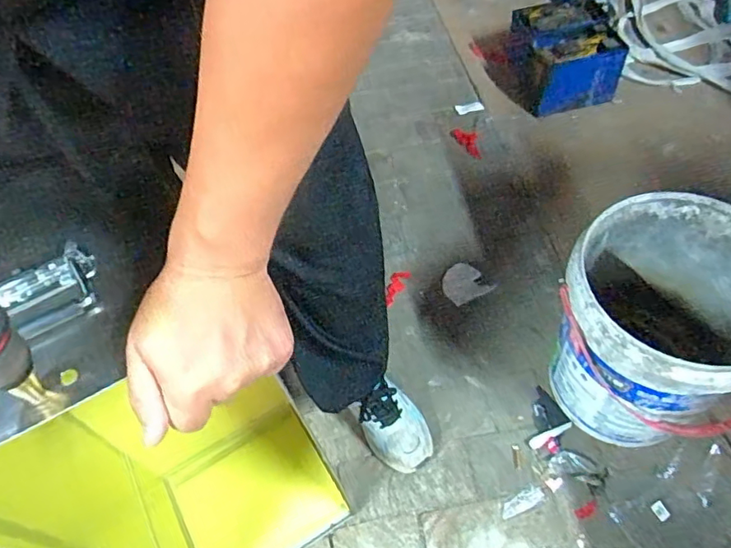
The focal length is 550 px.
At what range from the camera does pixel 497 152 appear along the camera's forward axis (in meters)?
1.48

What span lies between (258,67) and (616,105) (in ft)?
4.88

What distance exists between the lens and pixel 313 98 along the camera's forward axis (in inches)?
11.15

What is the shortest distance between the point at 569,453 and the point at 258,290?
2.580 ft

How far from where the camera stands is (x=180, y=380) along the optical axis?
13.93 inches

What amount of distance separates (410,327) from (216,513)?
1.657ft

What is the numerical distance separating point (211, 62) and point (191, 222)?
0.10 m

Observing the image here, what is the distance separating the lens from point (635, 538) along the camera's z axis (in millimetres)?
883

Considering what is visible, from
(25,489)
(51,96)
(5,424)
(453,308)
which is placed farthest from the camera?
(453,308)

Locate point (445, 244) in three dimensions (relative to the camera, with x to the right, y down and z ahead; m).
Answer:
(0.194, -0.069, 1.307)

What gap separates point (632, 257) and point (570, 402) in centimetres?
28.3

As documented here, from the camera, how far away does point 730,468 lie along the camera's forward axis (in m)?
0.89

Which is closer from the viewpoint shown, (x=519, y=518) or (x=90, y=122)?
(x=90, y=122)

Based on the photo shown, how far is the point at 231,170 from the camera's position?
0.31 metres

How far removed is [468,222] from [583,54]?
1.848ft

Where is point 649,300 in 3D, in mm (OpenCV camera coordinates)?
(539, 51, 1011)

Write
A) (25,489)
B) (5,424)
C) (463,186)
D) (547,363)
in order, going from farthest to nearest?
1. (463,186)
2. (547,363)
3. (25,489)
4. (5,424)

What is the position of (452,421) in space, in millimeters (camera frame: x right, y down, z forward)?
(165, 279, 1025)

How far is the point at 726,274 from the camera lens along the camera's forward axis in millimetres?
845

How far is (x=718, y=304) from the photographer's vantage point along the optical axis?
87.7cm

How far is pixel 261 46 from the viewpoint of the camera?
0.841 ft

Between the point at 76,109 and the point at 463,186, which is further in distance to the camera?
the point at 463,186

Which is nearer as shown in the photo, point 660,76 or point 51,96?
point 51,96
